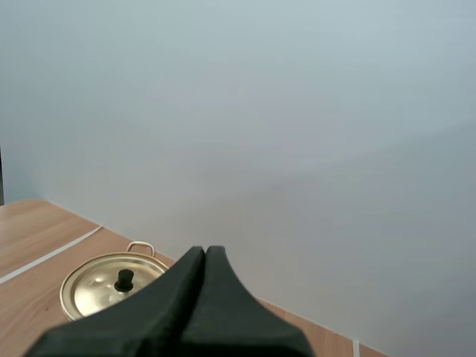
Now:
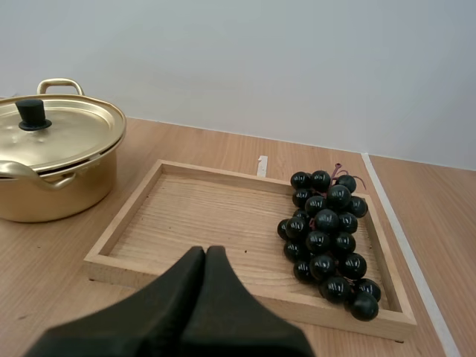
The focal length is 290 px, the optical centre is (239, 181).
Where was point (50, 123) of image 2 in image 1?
[132, 286]
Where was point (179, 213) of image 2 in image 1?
out of view
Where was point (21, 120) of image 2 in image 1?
[116, 281]
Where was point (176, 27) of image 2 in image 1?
[228, 217]
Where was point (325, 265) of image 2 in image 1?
out of view
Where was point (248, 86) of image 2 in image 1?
[270, 266]
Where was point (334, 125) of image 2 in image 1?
[332, 311]
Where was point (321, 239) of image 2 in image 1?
out of view
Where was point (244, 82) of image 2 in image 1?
[267, 263]
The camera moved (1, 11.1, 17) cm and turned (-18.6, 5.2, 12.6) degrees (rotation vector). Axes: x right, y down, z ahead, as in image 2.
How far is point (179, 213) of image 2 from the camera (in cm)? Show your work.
Match in image 1: out of view, so can't triangulate
Estimated depth ≈ 30.3 cm
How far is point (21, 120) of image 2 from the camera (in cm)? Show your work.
Match in image 1: (116, 281)
Lens distortion: small
Corrected for the turn = (116, 281) rotated by (18.6, -5.2, -12.6) degrees = (108, 212)
Parallax in y = 212 - 120 = 92 px
Pixels from centre = 212 - 181 = 31 px
Depth = (focal length * move down - pixels from centre * move ahead) / parallax = (290 * 11.1 - 31 * 17) / 92 = (3219 - 527) / 92 = 2692 / 92 = 29.3 cm
